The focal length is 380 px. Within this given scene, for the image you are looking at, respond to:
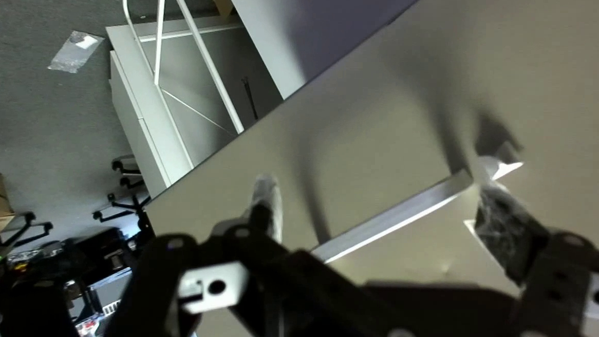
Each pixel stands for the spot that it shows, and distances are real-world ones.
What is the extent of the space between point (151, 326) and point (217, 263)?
30 mm

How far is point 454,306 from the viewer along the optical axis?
0.090 meters

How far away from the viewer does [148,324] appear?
0.268 ft

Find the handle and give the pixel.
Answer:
(400, 213)

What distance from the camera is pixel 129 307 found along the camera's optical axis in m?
0.086

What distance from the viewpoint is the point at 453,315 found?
0.087 metres

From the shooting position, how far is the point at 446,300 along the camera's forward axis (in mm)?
93

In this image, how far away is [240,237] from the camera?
0.377 feet

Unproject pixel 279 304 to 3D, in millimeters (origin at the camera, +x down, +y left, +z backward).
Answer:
(34, 5, -95)

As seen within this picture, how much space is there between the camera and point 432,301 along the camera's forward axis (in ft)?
0.304

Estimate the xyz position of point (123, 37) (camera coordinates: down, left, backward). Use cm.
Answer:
(-43.4, 58.5, -124.6)

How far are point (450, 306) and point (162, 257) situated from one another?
3.01 inches

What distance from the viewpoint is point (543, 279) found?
0.292 feet
